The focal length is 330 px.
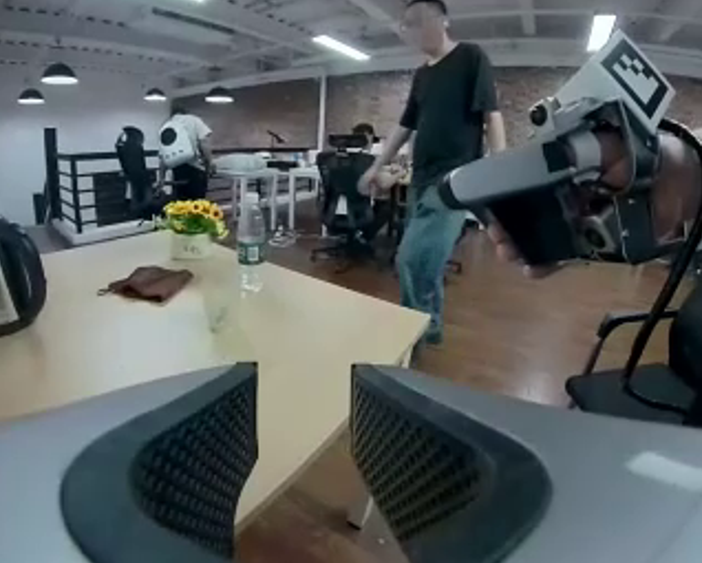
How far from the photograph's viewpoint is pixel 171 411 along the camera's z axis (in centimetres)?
7.0

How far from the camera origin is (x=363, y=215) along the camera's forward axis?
2924 mm

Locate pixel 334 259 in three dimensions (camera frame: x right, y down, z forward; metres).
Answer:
(-0.157, -0.210, 3.225)

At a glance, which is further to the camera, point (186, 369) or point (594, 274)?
point (594, 274)

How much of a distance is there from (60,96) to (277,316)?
6024 millimetres

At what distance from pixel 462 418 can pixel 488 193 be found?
6.33 inches

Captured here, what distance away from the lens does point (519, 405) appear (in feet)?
0.259

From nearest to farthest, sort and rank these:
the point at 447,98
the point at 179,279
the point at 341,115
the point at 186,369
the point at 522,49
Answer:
the point at 186,369 → the point at 179,279 → the point at 447,98 → the point at 522,49 → the point at 341,115

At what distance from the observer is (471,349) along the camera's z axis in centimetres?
199.6

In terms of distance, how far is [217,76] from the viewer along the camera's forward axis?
4852mm

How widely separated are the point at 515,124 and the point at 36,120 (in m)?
7.350

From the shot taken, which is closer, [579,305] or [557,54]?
[579,305]

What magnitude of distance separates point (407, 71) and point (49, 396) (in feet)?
18.280

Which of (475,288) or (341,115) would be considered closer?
(475,288)

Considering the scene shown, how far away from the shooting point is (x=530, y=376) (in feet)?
5.841

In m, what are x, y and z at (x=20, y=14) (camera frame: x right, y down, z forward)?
(-4.152, -3.234, 2.078)

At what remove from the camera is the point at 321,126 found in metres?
5.251

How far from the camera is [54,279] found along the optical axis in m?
0.648

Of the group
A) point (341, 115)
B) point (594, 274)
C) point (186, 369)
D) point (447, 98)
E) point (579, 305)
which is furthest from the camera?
point (341, 115)

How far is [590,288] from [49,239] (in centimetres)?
578.4

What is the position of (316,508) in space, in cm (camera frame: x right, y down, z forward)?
(-9.1, 76.1, 104.3)

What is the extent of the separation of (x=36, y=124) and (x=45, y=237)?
2218 mm

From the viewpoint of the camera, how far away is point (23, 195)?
3527 millimetres
